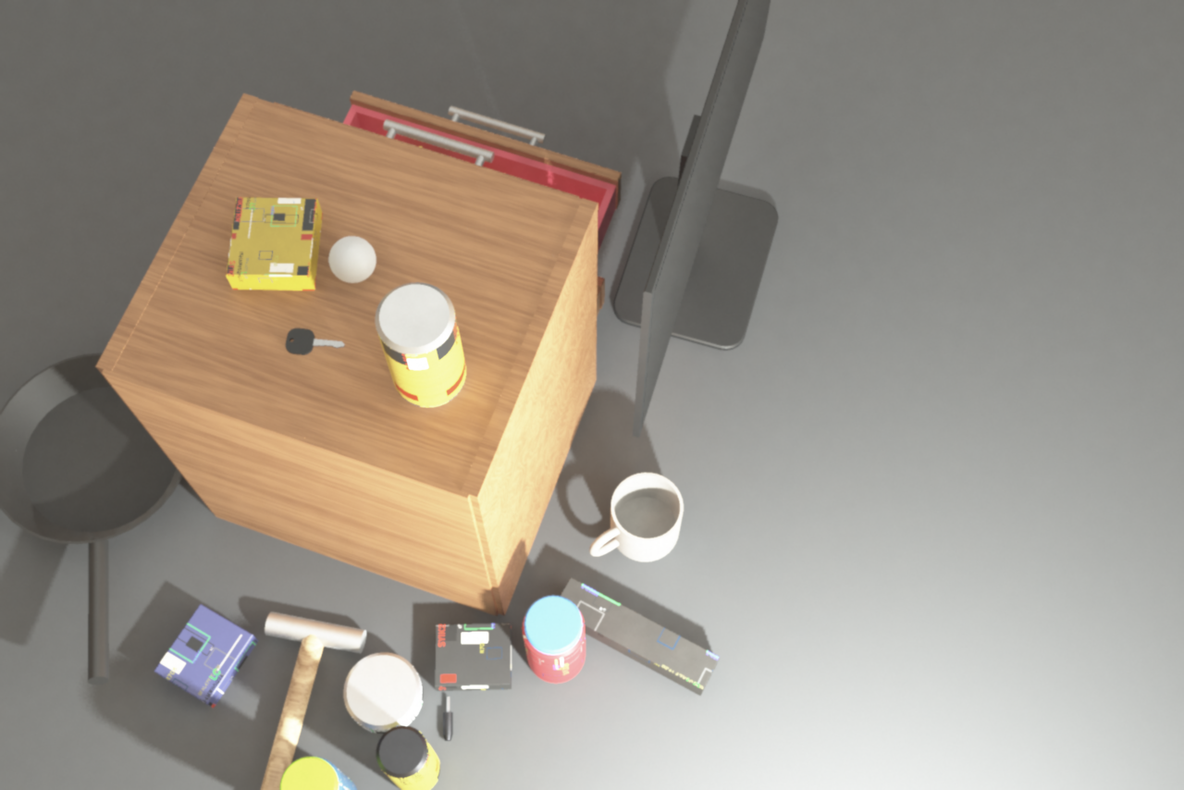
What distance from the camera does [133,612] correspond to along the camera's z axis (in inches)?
63.48

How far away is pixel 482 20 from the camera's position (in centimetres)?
193.7

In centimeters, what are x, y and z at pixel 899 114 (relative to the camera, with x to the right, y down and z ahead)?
(41.2, -37.6, 187.8)

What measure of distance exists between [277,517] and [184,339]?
1.068ft

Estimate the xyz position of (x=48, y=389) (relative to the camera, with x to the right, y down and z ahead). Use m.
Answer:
(-0.657, -0.006, 1.694)

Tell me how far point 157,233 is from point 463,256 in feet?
2.178

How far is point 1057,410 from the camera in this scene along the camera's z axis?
67.40 inches

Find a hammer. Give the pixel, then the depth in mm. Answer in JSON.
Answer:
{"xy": [302, 680], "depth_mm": 1557}

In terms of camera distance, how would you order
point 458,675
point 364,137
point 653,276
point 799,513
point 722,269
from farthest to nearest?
point 722,269 > point 799,513 > point 458,675 > point 364,137 > point 653,276

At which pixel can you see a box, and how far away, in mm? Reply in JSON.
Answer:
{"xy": [642, 638], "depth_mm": 1560}

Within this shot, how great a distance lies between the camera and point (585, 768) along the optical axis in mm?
1545

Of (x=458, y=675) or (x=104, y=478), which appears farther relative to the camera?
(x=104, y=478)

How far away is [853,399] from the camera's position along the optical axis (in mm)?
1717

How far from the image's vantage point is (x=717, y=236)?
179.4 centimetres

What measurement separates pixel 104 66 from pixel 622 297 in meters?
0.787

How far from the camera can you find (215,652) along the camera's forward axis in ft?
5.131

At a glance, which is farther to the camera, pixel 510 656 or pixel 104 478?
pixel 104 478

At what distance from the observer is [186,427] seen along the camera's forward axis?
133.8cm

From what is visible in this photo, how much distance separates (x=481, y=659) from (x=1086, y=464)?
0.757 metres
